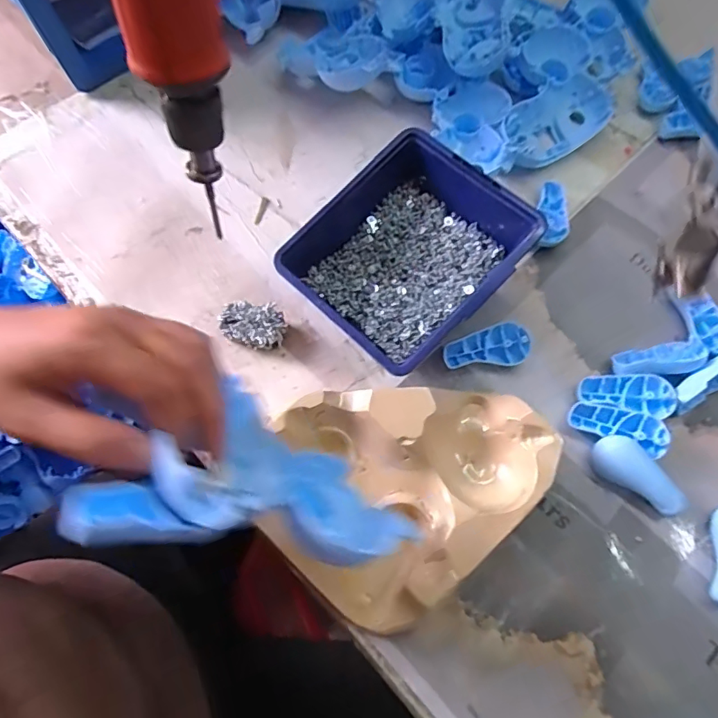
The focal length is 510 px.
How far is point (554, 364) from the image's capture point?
1.374 feet

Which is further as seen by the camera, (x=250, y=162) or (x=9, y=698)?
(x=250, y=162)

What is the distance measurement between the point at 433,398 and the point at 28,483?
0.588 m

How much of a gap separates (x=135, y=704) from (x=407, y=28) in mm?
622

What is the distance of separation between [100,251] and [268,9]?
0.320 metres

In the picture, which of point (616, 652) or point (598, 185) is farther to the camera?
point (598, 185)

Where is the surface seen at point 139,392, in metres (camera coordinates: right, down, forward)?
(-0.096, 0.015, 0.222)

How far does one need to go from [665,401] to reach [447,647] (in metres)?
0.243

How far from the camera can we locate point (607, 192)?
0.477 m

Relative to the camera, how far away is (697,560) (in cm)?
35.5

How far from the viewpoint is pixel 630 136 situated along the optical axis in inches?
19.62

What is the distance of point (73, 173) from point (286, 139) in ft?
0.700

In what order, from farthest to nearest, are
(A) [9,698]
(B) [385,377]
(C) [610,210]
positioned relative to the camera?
(C) [610,210]
(B) [385,377]
(A) [9,698]

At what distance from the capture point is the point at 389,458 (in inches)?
14.13

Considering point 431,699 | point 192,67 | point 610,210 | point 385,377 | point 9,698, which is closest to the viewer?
point 192,67

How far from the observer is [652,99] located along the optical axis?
19.74 inches

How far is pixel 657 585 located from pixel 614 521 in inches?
1.82

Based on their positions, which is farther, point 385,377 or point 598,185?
point 598,185

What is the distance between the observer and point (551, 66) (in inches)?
19.80

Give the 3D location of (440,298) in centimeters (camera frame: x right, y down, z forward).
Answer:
(6.7, -4.9, 41.6)

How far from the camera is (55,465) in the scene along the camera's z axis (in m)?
0.671

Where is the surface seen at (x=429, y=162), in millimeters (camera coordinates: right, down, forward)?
(60, -169, 434)

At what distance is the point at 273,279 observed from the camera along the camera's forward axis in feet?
1.480
